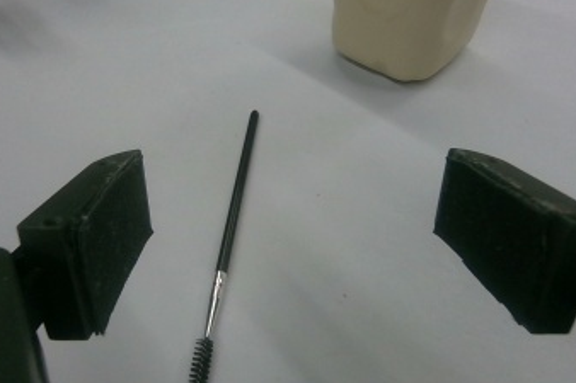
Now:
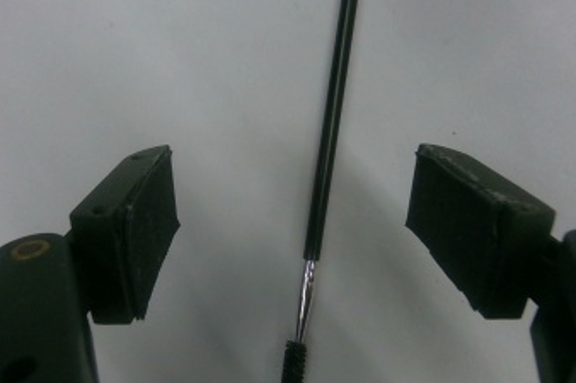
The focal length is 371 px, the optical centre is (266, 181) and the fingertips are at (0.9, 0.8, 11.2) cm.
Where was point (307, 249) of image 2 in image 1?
[219, 262]
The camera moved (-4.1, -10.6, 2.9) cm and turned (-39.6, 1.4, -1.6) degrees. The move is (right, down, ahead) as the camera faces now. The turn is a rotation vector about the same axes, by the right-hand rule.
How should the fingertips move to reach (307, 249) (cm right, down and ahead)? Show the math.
In image 1: (219, 262)
Lens distortion: small
With the camera's turn undone = (219, 262) rotated by (39.6, -1.4, 1.6) degrees = (206, -12)
Parallax in y = -12 - 249 = -261 px
Pixels from centre = -12 - 181 = -193 px
Depth = (focal length × move down - pixels from centre × move ahead) / parallax = (371 × (-10.6) - (-193) × 2.9) / (-261) = (-3932.6 - (-559.7)) / (-261) = -3372.9 / (-261) = 12.9 cm
Right of the camera = (x - centre x) × depth / focal length = (307 - 266) × 12.9 / 371 = 1.4 cm
Down from the camera = (y - centre y) × depth / focal length = (249 - 181) × 12.9 / 371 = 2.4 cm
Offset = (right, down, depth) - fingertips = (1.4, 2.4, 12.9) - (0.9, 0.8, 11.2) = (0.5, 1.6, 1.7) cm
Between the fingers? no
